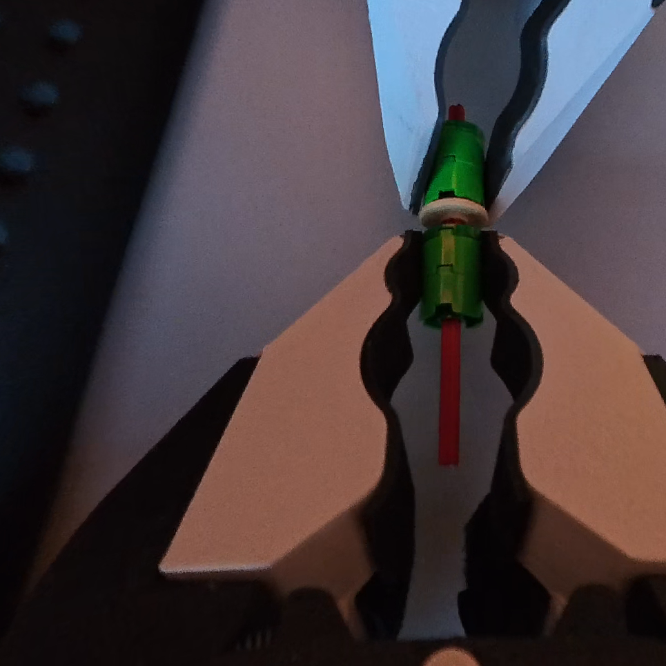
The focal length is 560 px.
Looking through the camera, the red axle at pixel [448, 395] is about 126 millimetres away.
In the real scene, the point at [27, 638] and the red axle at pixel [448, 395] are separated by 83 millimetres, point to point.
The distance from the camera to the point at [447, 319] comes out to 130 millimetres.
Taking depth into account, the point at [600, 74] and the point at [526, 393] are 84 millimetres apart.
